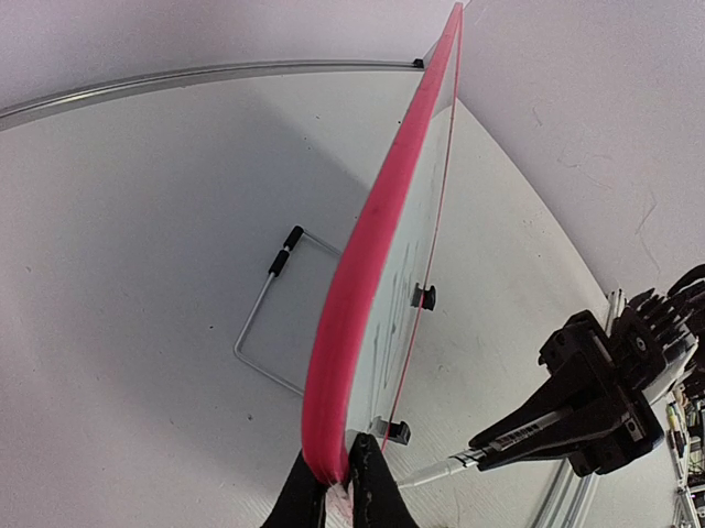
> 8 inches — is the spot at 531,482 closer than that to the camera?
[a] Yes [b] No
[b] No
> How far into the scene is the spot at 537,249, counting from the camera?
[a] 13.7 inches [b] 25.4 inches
[b] 25.4 inches
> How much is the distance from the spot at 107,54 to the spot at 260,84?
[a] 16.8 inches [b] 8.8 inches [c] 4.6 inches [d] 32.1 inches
[b] 8.8 inches
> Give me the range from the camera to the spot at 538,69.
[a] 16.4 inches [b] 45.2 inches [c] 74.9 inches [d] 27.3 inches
[d] 27.3 inches
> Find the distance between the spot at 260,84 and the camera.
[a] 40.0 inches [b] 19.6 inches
[b] 19.6 inches
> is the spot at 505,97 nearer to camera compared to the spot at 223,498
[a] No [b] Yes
[a] No
